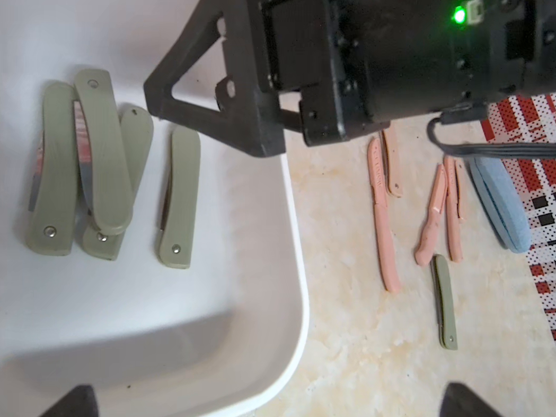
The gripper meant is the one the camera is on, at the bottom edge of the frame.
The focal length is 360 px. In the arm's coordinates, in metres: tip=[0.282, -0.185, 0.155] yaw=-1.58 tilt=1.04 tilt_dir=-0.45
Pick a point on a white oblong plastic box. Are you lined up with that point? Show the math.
White oblong plastic box: at (185, 344)
Going straight down, the gripper lands at: (117, 386)
Error right in the picture: about 0.039 m
Error up in the picture: about 0.022 m
Picture right, in the arm's axes = (cos(yaw), sin(yaw)) = (cos(-1.58), sin(-1.58)) = (-0.009, -1.000)
Picture up, in the arm's axes = (-sin(yaw), cos(yaw)) = (1.000, -0.009)
Move = error right * picture right + error up * picture up = 0.039 * (-0.009, -1.000) + 0.022 * (1.000, -0.009) = (0.022, -0.039) m
Target = tip + move = (0.282, -0.185) + (0.022, -0.039) = (0.304, -0.224) m
Length of the move = sqrt(0.022^2 + (-0.039)^2) = 0.045 m
Lined up (within 0.02 m)? 0.045 >= 0.02, so no
